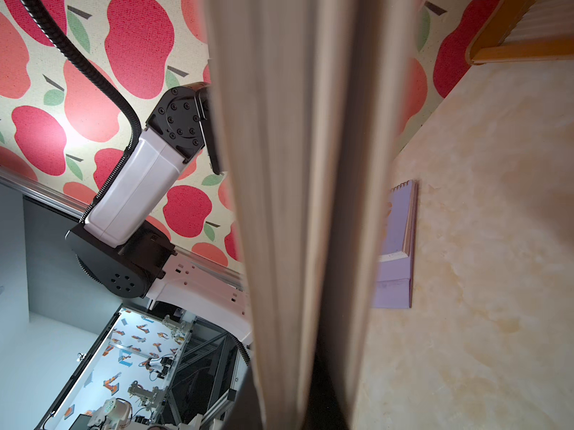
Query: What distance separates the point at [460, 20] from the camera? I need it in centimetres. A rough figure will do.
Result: 46 cm.
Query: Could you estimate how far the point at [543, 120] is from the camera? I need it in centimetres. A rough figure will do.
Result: 29 cm.
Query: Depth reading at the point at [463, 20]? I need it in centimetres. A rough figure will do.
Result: 46 cm.
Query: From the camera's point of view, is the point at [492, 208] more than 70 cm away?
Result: No.
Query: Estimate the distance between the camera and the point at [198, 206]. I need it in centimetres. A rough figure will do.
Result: 71 cm.
